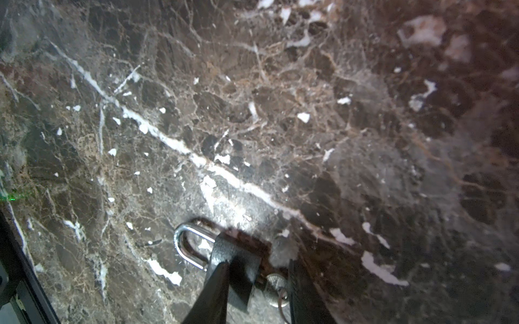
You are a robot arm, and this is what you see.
<question>If I'm the end effector, what's the offset to the small dark padlock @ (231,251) from my fingertips? Report lengths in inches.</question>
<answer>left by 0.5; up by 0.1; forward by 0.4</answer>
